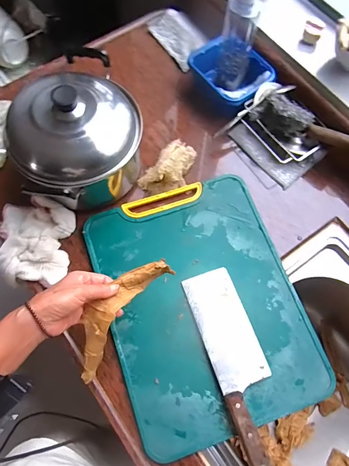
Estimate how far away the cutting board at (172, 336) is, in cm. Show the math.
Endpoints: (145, 199), (225, 442)
Physical size ≈ 41.1 cm
Apparent size = sqrt((225 - 145)^2 + (442 - 199)^2) = 256 px
Focal length ≈ 320 px
Distance = focal length * physical size / apparent size = 320 * 41.1 / 256 = 51.4 cm
